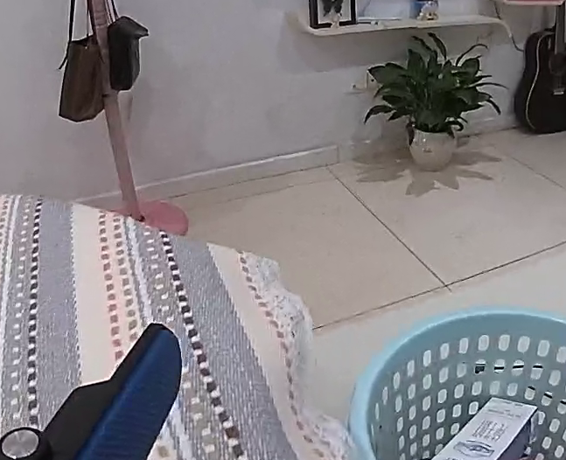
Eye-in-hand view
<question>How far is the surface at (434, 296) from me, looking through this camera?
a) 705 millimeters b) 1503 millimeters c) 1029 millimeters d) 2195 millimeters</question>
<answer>b) 1503 millimeters</answer>
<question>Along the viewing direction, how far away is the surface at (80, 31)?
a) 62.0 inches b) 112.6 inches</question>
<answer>a) 62.0 inches</answer>
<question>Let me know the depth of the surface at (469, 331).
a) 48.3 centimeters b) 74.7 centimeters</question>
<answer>a) 48.3 centimeters</answer>
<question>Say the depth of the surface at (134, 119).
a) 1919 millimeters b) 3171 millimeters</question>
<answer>a) 1919 millimeters</answer>
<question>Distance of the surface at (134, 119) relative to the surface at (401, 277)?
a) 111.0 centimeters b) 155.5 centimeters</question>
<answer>a) 111.0 centimeters</answer>
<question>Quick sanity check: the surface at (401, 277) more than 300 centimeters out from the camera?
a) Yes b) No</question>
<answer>b) No</answer>
